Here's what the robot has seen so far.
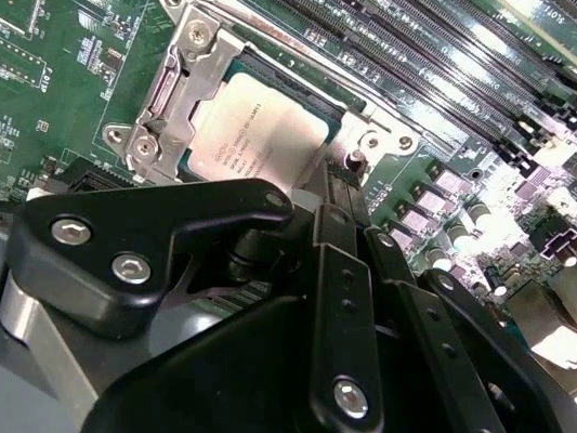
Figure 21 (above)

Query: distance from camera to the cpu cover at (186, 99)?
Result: 15 cm.
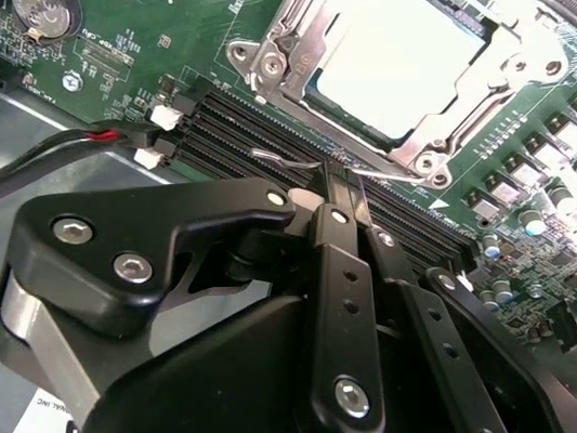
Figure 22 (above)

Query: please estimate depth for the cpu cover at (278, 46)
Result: 15 cm.
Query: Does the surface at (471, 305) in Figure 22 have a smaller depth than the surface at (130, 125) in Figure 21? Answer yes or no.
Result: Yes.
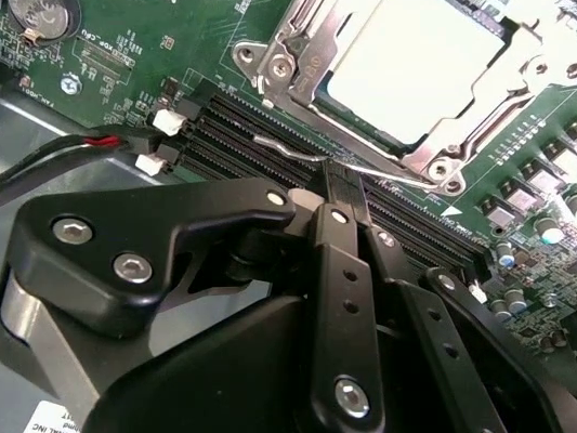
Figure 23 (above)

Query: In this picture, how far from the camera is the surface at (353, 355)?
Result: 7 cm.
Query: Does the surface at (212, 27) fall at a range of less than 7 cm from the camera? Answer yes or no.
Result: No.
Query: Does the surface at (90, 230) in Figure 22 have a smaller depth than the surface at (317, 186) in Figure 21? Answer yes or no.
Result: Yes.
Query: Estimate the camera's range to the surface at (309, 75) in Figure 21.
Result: 15 cm.
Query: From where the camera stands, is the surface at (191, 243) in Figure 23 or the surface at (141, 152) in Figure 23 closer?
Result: The surface at (191, 243) in Figure 23.
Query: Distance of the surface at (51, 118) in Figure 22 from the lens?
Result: 18 cm.
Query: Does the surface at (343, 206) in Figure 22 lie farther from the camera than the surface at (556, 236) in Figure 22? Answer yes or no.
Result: No.
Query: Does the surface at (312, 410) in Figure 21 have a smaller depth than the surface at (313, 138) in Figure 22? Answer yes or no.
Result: Yes.
